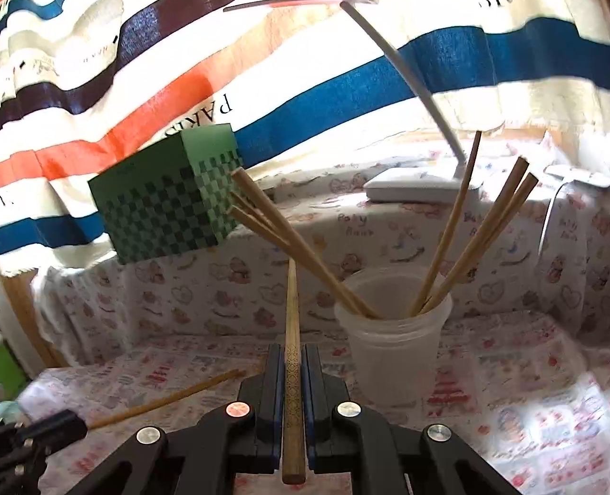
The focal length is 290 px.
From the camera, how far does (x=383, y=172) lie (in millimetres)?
374

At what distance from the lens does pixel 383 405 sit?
0.761 feet

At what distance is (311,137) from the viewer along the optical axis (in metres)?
0.38

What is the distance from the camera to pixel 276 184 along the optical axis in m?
0.41

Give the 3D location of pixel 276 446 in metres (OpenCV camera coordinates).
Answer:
(-0.007, 0.052, 0.064)

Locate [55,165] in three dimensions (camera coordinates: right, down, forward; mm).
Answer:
(-403, -149, 334)

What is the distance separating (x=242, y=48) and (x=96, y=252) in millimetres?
416

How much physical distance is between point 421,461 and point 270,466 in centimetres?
4.0

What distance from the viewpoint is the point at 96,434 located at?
22.8cm

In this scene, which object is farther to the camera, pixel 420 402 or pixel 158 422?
pixel 158 422

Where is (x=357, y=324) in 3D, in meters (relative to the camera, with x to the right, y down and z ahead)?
(0.039, 0.056, 0.205)

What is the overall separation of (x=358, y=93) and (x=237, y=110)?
0.585ft

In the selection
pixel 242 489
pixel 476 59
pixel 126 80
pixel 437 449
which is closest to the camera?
pixel 437 449

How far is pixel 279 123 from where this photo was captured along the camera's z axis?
386 mm

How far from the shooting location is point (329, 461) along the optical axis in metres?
0.06

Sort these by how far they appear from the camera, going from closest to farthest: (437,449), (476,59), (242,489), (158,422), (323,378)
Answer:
(437,449)
(323,378)
(242,489)
(476,59)
(158,422)

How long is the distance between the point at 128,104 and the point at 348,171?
1.078 ft

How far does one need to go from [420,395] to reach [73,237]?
57.3cm

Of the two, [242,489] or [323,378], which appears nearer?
[323,378]

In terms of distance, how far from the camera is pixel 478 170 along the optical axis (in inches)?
13.13

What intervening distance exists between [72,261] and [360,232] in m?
0.48

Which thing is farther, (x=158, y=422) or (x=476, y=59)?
(x=158, y=422)

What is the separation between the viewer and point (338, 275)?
321 millimetres
